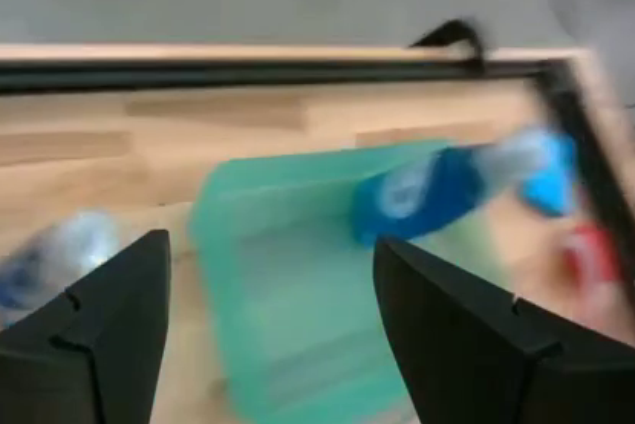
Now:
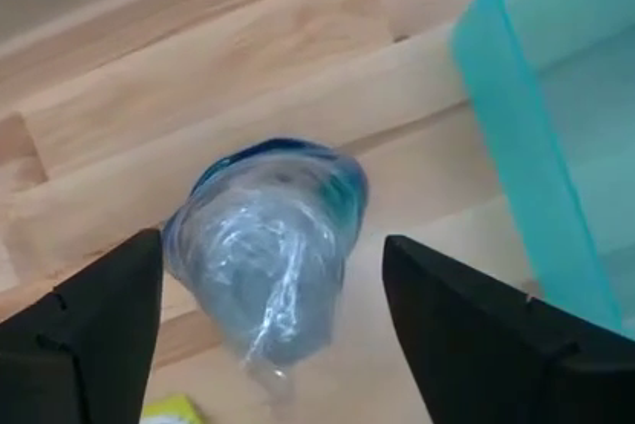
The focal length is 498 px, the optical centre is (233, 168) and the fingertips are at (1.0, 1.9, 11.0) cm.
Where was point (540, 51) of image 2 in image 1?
[237, 228]
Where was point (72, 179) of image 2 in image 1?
out of view
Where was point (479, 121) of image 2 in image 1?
[203, 265]
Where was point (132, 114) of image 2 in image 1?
out of view
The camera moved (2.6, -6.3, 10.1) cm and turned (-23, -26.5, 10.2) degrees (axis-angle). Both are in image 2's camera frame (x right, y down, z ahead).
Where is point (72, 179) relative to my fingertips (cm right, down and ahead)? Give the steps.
In image 1: out of view, so can't triangulate
Depth by eye ≈ 25.2 cm
Right of the camera = (x − centre x) × depth ÷ focal length = (72 − 233) × 25.2 ÷ 498 = -8.1 cm
Down from the camera = (y − centre y) × depth ÷ focal length = (179 − 168) × 25.2 ÷ 498 = 0.6 cm
From the fingertips = (right, down, depth) − fingertips = (-8.1, 0.6, 25.2) − (1.0, 1.9, 11.0) = (-9.1, -1.3, 14.2) cm
Between the fingers? no
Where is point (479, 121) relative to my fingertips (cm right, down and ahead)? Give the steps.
In image 1: (203, 265)
Lens distortion: small
With the camera's turn undone = (203, 265) rotated by (23, 26.5, -10.2) degrees = (448, 41)
Shift in y = 41 − 121 = -80 px
Pixels from centre = 41 − 168 = -127 px
Depth = (focal length × move down − pixels from centre × move ahead) ÷ shift = (498 × (-6.3) − (-127) × 10.1) ÷ (-80) = (-3137.4 − (-1282.7)) ÷ (-80) = -1854.7 ÷ (-80) = 23.2 cm
Right of the camera = (x − centre x) × depth ÷ focal length = (479 − 233) × 23.2 ÷ 498 = 11.5 cm
Down from the camera = (y − centre y) × depth ÷ focal length = (121 − 168) × 23.2 ÷ 498 = -2.2 cm
From the fingertips = (right, down, depth) − fingertips = (11.5, -2.2, 23.2) − (1.0, 1.9, 11.0) = (10.5, -4.1, 12.2) cm
Between the fingers? no
